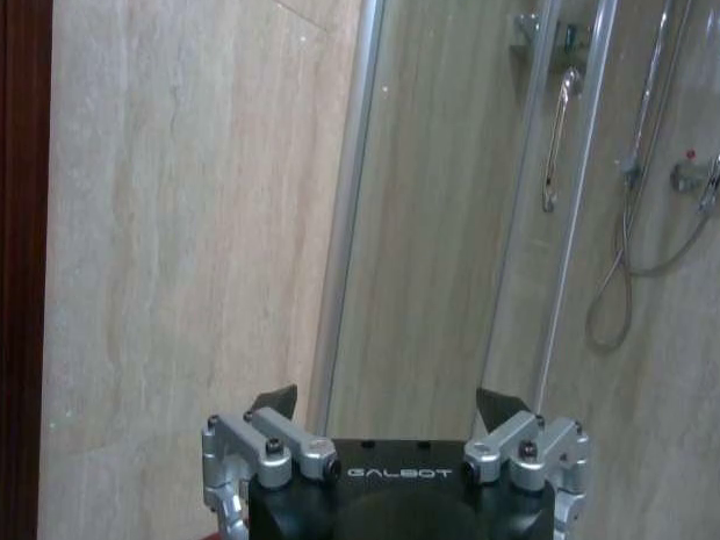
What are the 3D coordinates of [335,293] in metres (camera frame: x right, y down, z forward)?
(-0.055, 0.036, 0.810)

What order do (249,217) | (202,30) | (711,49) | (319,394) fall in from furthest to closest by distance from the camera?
1. (711,49)
2. (319,394)
3. (249,217)
4. (202,30)

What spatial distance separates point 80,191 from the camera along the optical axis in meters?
0.511

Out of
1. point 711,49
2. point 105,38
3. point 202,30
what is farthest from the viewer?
point 711,49

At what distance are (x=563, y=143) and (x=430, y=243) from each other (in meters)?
0.242

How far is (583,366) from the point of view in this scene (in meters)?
1.186

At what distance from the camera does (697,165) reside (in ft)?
3.310

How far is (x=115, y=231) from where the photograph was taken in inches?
21.53

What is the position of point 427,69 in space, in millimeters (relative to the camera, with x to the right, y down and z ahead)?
(123, -276, 690)

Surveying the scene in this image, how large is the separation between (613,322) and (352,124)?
3.051 feet

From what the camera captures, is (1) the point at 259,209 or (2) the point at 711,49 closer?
(1) the point at 259,209

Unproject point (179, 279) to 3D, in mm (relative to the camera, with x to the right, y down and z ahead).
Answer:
(-294, 11, 618)

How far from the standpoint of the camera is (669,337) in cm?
104.6

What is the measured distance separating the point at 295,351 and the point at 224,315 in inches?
7.10

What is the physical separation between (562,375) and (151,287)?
1.192 meters

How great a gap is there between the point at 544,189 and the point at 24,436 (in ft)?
2.476

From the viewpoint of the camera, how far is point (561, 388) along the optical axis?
1.224 metres

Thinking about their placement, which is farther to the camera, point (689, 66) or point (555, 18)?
point (689, 66)

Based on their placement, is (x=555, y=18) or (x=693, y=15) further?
(x=693, y=15)

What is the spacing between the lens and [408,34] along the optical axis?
2.376 ft

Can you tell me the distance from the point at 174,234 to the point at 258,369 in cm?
26.1

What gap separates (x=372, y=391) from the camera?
75.6cm

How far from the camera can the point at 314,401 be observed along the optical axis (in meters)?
0.841
